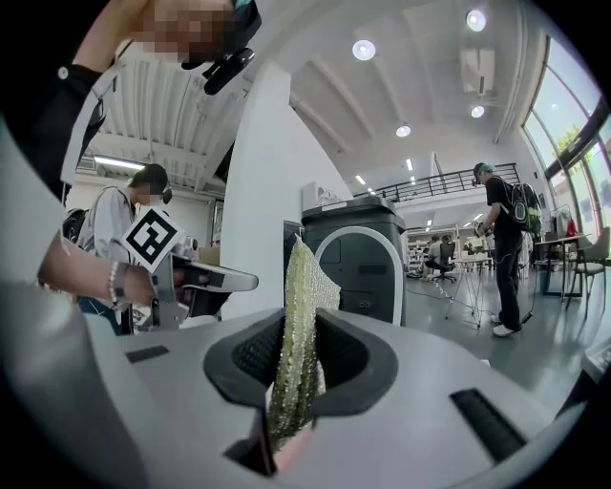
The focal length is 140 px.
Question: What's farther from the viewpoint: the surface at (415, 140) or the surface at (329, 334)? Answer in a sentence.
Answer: That would be the surface at (415, 140).

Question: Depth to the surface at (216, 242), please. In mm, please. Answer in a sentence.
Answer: It's roughly 1991 millimeters from the lens.

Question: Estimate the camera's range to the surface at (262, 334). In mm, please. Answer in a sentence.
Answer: Its depth is about 70 millimeters.

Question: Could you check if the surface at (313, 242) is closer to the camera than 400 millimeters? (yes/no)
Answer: No

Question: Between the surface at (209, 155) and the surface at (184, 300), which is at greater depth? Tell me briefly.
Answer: Looks like the surface at (209, 155).

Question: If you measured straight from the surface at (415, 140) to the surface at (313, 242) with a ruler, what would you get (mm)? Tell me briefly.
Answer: Roughly 6025 millimeters in a straight line.

